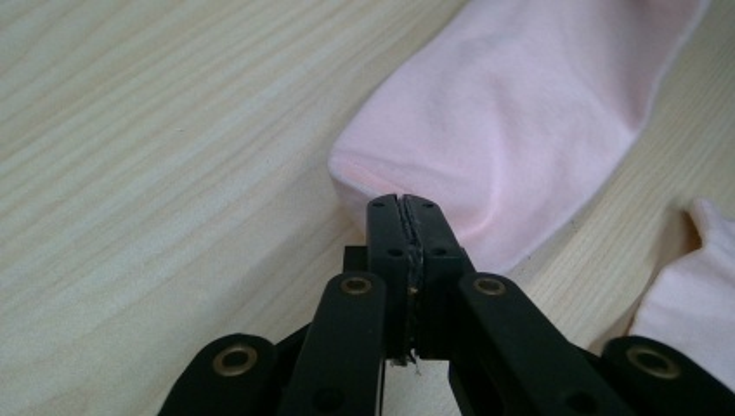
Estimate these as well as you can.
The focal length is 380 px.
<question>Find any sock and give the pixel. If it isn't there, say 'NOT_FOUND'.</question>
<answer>[520, 111]</answer>
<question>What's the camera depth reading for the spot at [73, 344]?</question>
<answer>Its depth is about 114 millimeters.</answer>
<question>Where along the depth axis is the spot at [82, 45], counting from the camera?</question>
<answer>Approximately 147 millimeters.</answer>
